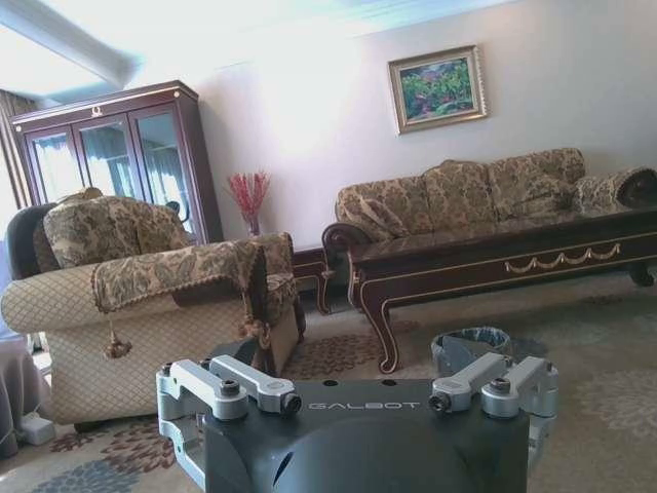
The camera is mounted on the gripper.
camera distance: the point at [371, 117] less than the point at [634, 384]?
no
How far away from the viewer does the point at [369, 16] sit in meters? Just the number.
3.55
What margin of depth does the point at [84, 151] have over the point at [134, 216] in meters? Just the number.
1.53
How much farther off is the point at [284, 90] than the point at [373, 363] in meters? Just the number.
1.81
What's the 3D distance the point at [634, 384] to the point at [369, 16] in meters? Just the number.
3.45
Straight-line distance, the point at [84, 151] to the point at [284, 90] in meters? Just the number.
1.82
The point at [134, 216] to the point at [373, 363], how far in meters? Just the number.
1.32
